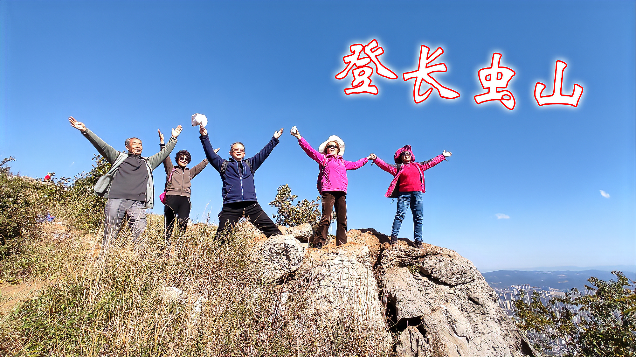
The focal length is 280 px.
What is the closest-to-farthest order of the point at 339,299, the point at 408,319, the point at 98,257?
the point at 98,257
the point at 339,299
the point at 408,319

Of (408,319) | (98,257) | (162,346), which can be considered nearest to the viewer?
(162,346)

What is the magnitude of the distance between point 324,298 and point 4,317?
10.6 feet

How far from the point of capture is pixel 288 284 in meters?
4.07

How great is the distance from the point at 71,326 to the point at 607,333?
6.96m

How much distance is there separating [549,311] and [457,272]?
2.55 metres

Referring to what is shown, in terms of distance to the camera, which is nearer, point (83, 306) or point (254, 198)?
point (83, 306)

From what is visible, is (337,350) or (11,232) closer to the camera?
(337,350)

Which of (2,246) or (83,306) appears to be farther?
(2,246)

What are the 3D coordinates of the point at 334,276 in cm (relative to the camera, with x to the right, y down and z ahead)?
(26, 155, 439)

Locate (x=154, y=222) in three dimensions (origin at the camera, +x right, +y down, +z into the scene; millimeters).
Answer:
(-3661, 993, 6246)

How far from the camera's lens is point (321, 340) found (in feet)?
10.2

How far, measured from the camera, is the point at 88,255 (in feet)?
10.6

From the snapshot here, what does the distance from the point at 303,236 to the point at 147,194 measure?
323cm

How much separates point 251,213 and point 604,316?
611cm

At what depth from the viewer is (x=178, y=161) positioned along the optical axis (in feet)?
18.6

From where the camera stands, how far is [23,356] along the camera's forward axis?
88.7 inches

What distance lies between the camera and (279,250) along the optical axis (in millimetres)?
4496

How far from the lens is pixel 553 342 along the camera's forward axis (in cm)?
556

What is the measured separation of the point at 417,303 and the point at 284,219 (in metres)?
4.66

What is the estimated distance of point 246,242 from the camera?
4.72 metres

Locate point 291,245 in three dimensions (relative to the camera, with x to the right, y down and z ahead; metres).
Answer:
(-0.44, 1.09, 4.55)

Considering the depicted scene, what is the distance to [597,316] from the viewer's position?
15.3 feet
